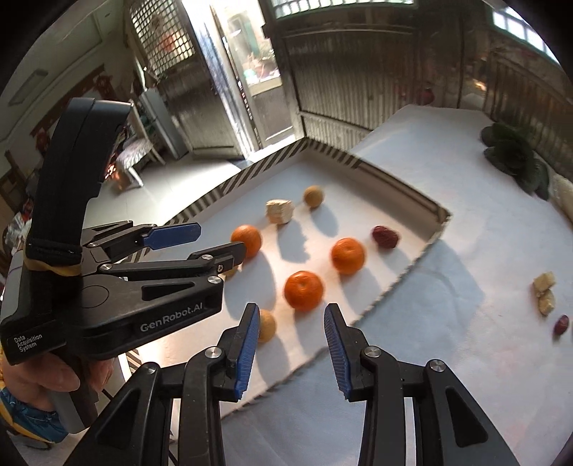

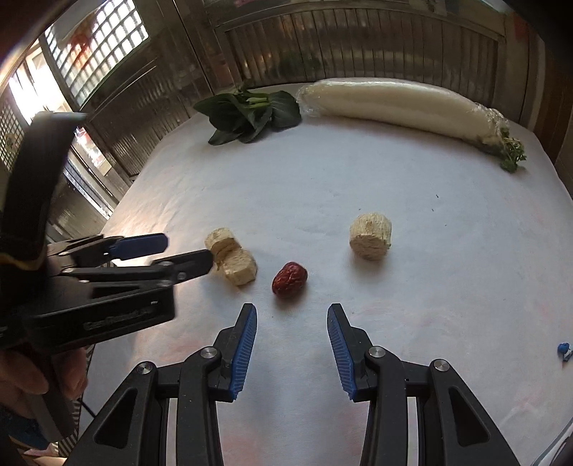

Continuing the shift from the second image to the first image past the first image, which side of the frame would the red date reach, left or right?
Right

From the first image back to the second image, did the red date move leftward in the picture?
Yes

